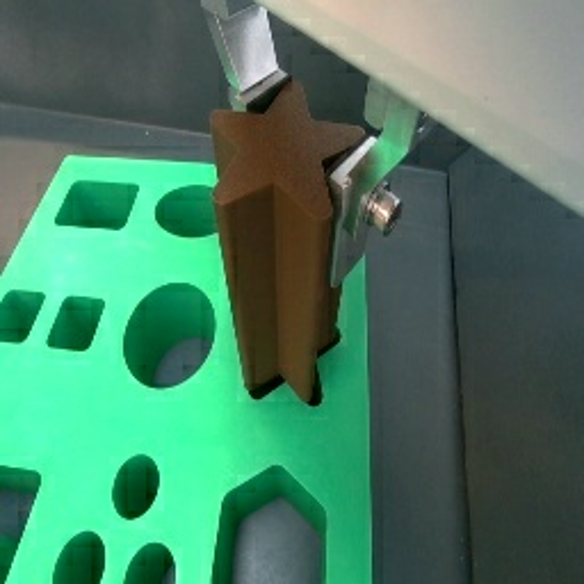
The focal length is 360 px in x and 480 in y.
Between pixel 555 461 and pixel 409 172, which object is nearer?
pixel 555 461

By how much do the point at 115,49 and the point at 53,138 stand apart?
3.87 inches

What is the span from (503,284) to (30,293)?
0.304m

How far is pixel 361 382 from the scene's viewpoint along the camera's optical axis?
0.188m

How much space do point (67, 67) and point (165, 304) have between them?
0.265m

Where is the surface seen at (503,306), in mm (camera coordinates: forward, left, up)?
(230, -142, -7)

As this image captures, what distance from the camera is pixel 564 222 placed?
218 millimetres

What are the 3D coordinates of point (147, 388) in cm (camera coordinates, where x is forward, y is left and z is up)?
(18.8, 7.3, -3.9)

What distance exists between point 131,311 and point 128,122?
0.754 ft

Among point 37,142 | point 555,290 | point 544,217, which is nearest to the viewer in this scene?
point 555,290

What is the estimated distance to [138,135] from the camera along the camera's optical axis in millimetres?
364

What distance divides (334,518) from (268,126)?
0.129 metres

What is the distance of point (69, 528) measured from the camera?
0.159 metres

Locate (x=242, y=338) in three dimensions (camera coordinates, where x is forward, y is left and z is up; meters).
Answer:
(0.154, 0.018, -0.015)

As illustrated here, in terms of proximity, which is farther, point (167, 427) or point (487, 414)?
point (487, 414)

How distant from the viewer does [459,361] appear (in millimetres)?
241

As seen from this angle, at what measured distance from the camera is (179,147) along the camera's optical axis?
0.355m

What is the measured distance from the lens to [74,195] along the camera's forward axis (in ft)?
0.864

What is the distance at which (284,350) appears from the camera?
165mm

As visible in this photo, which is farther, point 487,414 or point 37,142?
point 37,142

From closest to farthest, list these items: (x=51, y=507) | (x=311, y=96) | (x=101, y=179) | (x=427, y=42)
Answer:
(x=427, y=42), (x=51, y=507), (x=101, y=179), (x=311, y=96)

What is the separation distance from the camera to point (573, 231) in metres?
0.212

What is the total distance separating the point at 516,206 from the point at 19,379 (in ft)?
1.064
